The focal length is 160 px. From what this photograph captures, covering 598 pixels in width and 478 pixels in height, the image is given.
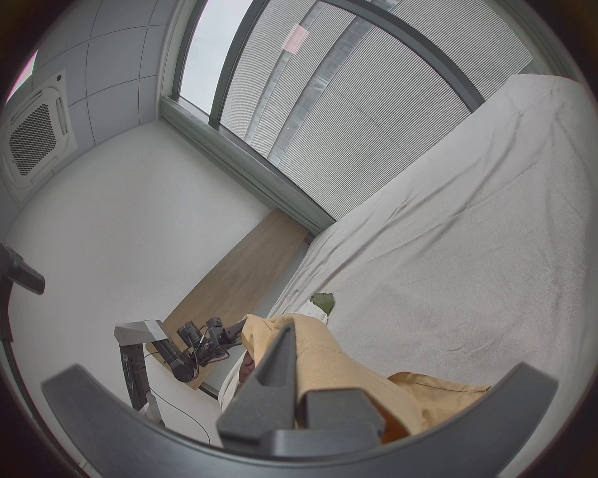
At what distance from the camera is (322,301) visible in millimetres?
532

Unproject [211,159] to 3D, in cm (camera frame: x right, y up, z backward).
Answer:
(-91.7, 84.6, -146.1)

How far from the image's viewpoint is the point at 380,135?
2.849 ft

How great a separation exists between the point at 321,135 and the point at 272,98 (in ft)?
1.696

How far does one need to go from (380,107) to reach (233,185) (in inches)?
55.25

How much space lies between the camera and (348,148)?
102.7cm

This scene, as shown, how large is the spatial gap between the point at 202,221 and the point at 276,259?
675 mm

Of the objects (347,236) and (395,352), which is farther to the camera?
(347,236)

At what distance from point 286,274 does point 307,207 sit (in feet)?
1.933

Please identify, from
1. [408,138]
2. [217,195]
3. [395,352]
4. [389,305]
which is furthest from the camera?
[217,195]

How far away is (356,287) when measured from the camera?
484 mm

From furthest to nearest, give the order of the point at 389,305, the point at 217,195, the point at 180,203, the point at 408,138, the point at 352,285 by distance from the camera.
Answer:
the point at 217,195 > the point at 180,203 > the point at 408,138 > the point at 352,285 > the point at 389,305

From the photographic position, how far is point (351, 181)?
116.6 cm

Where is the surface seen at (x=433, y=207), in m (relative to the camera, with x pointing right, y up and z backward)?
(0.409, 0.099, -0.395)

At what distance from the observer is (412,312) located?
0.858 ft

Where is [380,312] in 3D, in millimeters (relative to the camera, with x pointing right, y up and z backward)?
(192, -170, -335)

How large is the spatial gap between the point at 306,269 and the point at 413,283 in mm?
777

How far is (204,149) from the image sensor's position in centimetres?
137.1

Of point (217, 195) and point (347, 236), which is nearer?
point (347, 236)

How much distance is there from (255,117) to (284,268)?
134.2cm

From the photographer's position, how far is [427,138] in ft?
2.361

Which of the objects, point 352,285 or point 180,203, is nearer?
point 352,285

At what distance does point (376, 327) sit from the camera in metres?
0.313
